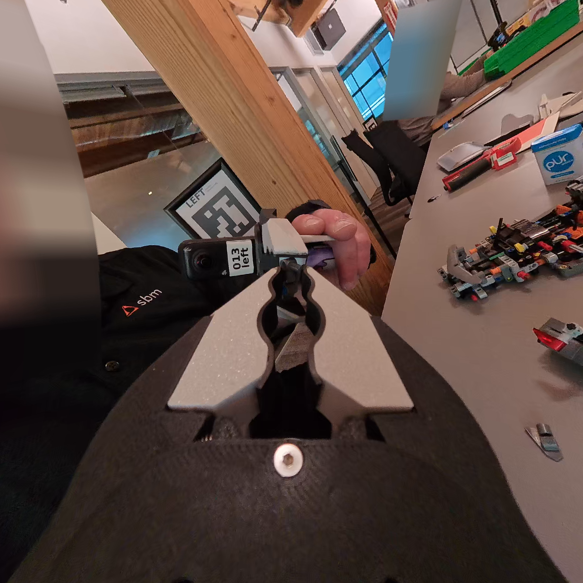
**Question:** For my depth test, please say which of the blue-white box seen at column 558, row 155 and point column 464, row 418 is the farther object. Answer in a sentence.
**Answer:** Comparing how far the blue-white box seen at column 558, row 155 and point column 464, row 418 are from the camera, the farther is the blue-white box seen at column 558, row 155.

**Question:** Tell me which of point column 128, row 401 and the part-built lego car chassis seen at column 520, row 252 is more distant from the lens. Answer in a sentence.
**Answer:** Of point column 128, row 401 and the part-built lego car chassis seen at column 520, row 252, the one sitting further away is the part-built lego car chassis seen at column 520, row 252.

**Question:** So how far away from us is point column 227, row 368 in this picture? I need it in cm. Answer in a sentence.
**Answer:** In this image, the depth of point column 227, row 368 is roughly 7.3 cm.

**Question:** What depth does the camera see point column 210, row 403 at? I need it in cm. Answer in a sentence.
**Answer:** Point column 210, row 403 appears at a camera distance of 6.4 cm.

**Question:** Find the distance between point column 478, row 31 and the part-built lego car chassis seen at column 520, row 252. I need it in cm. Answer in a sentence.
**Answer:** Between point column 478, row 31 and the part-built lego car chassis seen at column 520, row 252, the distance is 641.1 cm.

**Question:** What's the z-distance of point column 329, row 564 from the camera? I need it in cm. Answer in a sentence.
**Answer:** From the viewpoint of this photo, point column 329, row 564 is 3.8 cm away.

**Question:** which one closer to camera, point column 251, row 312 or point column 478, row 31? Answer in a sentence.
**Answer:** Between point column 251, row 312 and point column 478, row 31, the one more in the foreground is point column 251, row 312.

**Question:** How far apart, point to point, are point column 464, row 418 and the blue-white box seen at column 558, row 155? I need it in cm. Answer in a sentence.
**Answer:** Taking depth into account, point column 464, row 418 and the blue-white box seen at column 558, row 155 are 51.7 cm apart.

